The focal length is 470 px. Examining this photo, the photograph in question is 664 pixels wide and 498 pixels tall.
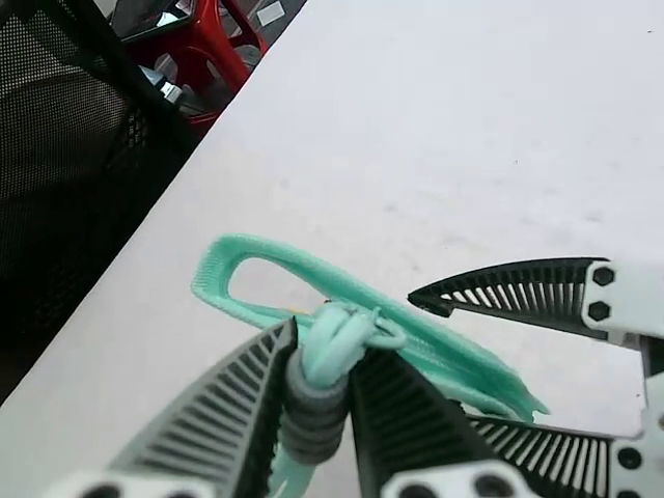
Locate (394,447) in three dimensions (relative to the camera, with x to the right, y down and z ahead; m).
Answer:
(0.011, 0.036, 0.085)

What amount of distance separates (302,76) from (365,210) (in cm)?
20.4

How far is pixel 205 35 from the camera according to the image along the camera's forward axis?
1.290 meters

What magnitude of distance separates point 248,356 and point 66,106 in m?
0.639

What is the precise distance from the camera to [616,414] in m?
0.301

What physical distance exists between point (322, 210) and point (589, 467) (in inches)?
13.09

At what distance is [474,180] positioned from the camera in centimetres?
41.2

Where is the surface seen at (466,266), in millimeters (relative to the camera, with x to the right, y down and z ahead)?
(109, 13, 381)

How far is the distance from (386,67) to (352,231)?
198mm

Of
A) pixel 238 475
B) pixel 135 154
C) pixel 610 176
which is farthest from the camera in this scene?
pixel 135 154

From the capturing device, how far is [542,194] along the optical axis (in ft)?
1.272

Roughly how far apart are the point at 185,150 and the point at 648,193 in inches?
27.18

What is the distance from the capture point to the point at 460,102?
1.490ft

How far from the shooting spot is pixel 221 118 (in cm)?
54.8

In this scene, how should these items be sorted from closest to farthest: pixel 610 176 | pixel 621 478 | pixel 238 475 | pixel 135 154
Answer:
pixel 238 475, pixel 621 478, pixel 610 176, pixel 135 154

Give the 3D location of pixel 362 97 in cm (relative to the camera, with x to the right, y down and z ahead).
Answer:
(3.2, -16.2, 49.5)

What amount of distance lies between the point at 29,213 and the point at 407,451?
0.690 m

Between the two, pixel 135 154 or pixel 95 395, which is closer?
pixel 95 395

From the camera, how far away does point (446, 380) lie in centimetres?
16.3

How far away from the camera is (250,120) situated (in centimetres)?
53.2

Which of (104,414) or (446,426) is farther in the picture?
(104,414)

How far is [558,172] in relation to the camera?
0.392 metres

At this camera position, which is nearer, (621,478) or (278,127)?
(621,478)
